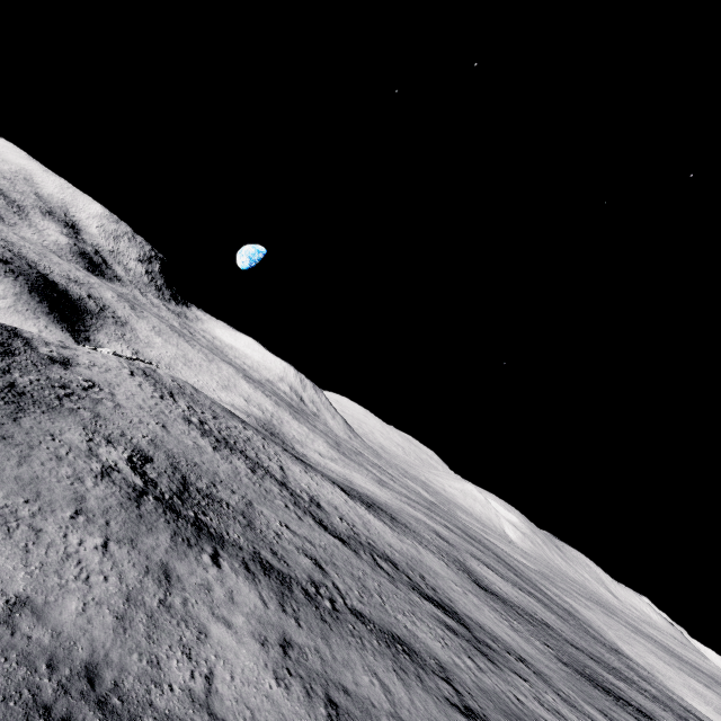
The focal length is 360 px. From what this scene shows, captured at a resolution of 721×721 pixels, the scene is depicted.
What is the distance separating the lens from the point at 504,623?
32.7 m

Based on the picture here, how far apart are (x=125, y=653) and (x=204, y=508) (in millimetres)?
10310

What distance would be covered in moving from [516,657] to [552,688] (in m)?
2.58

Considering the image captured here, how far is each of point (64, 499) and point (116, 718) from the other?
25.6ft

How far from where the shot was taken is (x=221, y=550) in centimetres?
1484

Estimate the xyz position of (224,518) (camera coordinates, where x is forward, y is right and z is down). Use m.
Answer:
(18.20, -6.85, 7.99)

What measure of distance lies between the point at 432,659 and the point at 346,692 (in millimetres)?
7665

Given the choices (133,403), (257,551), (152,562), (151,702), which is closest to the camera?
(151,702)

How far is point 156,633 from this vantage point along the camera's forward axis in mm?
9016

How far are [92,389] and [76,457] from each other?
12.4 metres

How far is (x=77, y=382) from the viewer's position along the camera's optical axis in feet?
82.0

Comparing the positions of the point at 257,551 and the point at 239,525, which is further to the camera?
the point at 239,525

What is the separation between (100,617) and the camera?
8.51 meters

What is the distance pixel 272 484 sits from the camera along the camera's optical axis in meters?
30.5

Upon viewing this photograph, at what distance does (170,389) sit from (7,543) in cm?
3496

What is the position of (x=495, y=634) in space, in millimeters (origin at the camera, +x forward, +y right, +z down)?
(27375, 10223, 20831)

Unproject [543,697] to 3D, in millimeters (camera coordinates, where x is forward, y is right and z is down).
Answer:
(20094, 10204, 18806)

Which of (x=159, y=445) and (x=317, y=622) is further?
(x=159, y=445)

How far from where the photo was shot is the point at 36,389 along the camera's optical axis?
20.1 m

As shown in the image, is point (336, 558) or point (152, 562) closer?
point (152, 562)

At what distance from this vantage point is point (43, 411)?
18.1m

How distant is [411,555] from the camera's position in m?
37.0

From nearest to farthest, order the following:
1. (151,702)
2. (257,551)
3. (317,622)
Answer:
(151,702) < (317,622) < (257,551)
